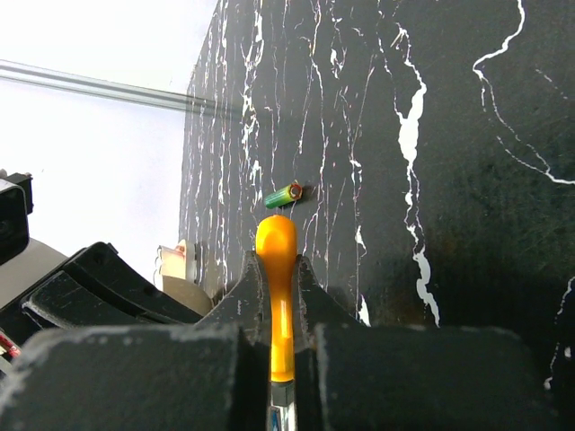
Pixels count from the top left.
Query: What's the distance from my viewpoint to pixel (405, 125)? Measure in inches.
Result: Estimated at 5.5 in.
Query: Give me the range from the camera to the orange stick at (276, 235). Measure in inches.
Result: That's 5.1 in.
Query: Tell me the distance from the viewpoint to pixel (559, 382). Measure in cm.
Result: Somewhere near 8.4 cm.
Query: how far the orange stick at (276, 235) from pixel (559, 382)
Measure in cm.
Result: The distance is about 9.1 cm.
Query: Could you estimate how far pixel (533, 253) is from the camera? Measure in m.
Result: About 0.092 m from the camera.
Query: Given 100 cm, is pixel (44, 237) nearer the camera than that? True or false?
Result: True.
